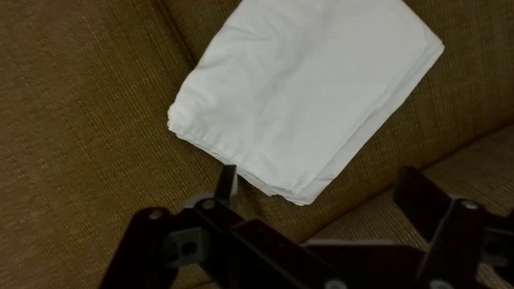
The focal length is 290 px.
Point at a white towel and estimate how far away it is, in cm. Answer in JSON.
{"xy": [313, 66], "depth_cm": 30.5}
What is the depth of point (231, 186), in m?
0.133
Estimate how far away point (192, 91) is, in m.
0.293
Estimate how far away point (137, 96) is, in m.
0.313
